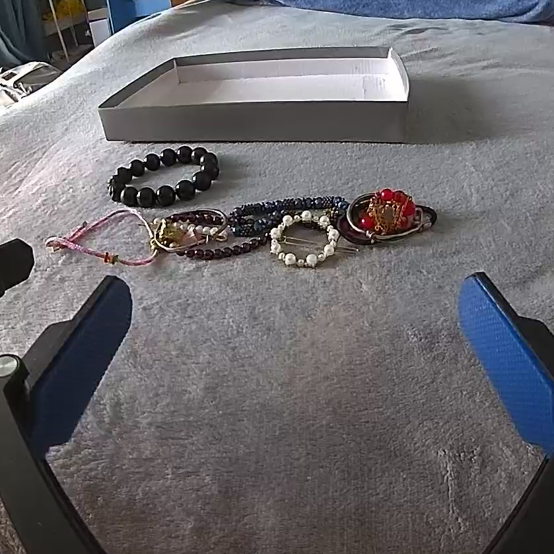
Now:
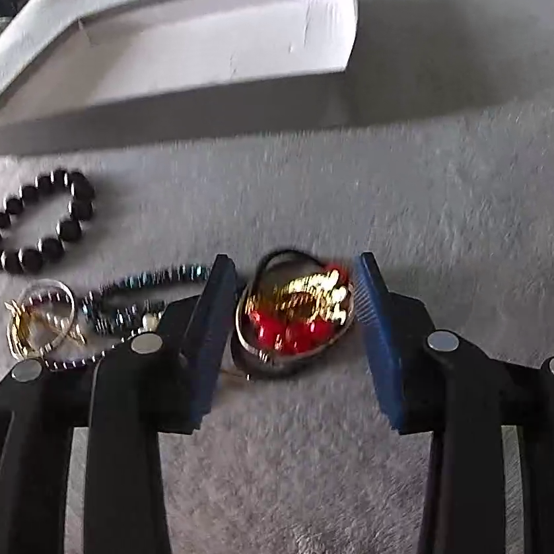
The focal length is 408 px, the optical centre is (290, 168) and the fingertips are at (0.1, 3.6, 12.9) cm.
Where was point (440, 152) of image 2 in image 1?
[460, 158]
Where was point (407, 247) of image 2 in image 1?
[445, 197]
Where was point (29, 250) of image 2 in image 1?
[166, 188]
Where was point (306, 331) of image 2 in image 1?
[394, 222]
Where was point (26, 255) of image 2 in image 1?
[163, 191]
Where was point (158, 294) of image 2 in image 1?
[284, 214]
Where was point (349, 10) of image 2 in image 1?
[396, 80]
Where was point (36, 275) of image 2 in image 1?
[167, 206]
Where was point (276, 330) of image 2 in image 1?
[375, 223]
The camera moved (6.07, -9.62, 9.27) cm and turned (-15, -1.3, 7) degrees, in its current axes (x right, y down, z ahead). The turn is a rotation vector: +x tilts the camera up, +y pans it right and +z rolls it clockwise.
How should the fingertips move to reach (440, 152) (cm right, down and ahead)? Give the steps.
Same point in image 1: (460, 158)
Lens distortion: small
Without the rotation = (460, 158) rotated by (15, 1.3, -7) degrees = (470, 24)
Parallax in y = 24 - 152 = -128 px
Pixels from centre = 24 - 168 = -144 px
Depth = (focal length · move down - pixels from centre · move ahead) / parallax = (408 · (-9.62) - (-144) · 9.27) / (-128) = (-3924.96 - (-1334.88)) / (-128) = -2590.08 / (-128) = 20.2 cm
Right of the camera ≈ 7.8 cm
Down from the camera ≈ -0.9 cm
From the fingertips = (right, down, depth) - fingertips = (7.8, -0.9, 20.2) - (0.1, 3.6, 12.9) = (7.7, -4.5, 7.3) cm
Would closing now pinch that exact spot? no
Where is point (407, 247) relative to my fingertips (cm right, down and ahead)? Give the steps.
Same point in image 1: (445, 197)
Lens distortion: small
Without the rotation = (445, 197) rotated by (15, 1.3, -7) degrees = (455, 69)
Parallax in y = 69 - 247 = -178 px
Pixels from centre = 69 - 168 = -99 px
Depth = (focal length · move down - pixels from centre · move ahead) / parallax = (408 · (-9.62) - (-99) · 9.27) / (-178) = (-3924.96 - (-917.73)) / (-178) = -3007.23 / (-178) = 16.9 cm
Right of the camera ≈ 5.1 cm
Down from the camera ≈ 3.4 cm
From the fingertips = (right, down, depth) - fingertips = (5.1, 3.4, 16.9) - (0.1, 3.6, 12.9) = (5.0, -0.2, 4.0) cm
Would closing now pinch that exact spot? no
